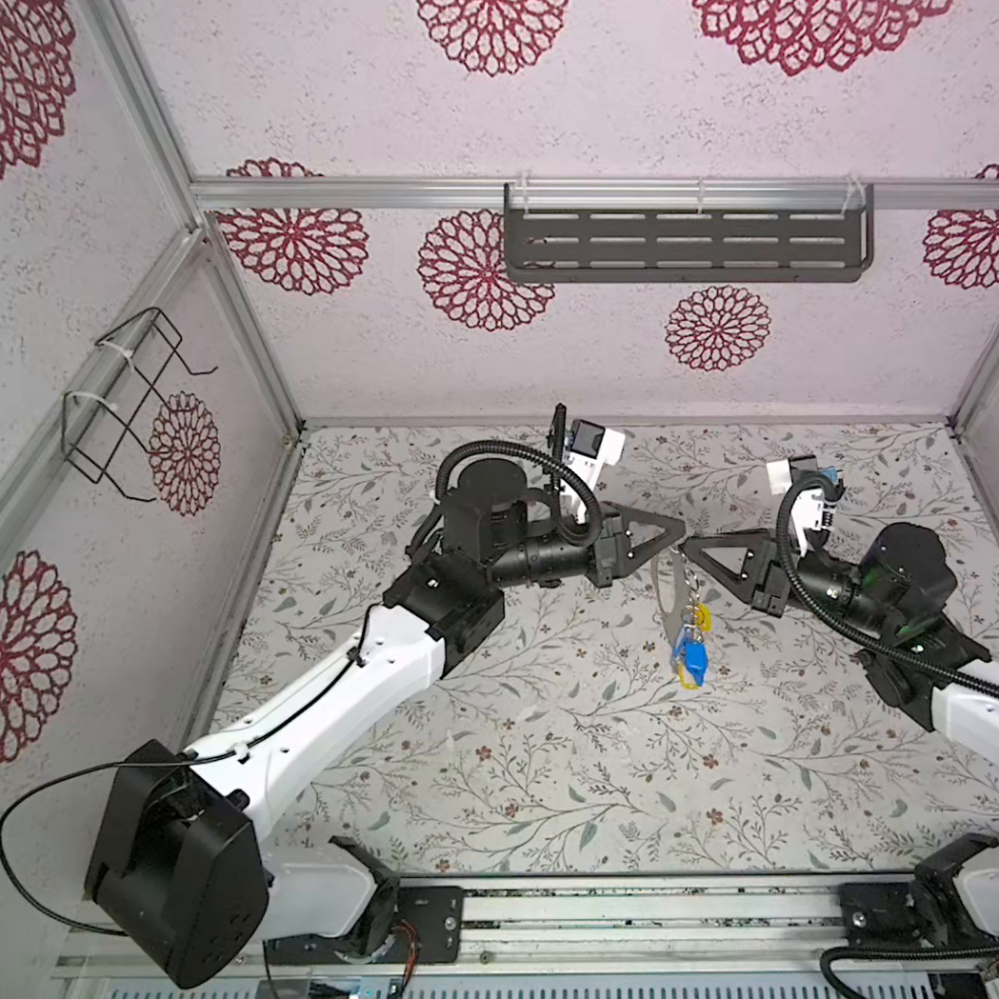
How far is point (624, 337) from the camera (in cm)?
116.4
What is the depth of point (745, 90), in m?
0.87
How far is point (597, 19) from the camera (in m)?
0.80
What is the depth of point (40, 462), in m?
0.68
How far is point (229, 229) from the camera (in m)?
1.00
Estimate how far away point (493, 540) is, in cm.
58.2
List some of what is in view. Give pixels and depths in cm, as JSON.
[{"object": "aluminium base rail", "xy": [898, 929], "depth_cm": 74.7}]
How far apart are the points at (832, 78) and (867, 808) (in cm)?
87.1
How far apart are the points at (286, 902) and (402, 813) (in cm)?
31.0
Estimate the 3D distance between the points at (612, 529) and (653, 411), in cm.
68.7
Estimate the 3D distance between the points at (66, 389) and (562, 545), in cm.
56.4
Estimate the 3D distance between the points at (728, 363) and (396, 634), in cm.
82.8
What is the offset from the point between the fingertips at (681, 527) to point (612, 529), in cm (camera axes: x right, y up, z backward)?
-6.8, 0.2, 6.7
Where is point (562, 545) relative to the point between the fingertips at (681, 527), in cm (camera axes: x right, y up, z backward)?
-11.2, -1.3, 5.5
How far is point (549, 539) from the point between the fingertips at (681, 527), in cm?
13.6
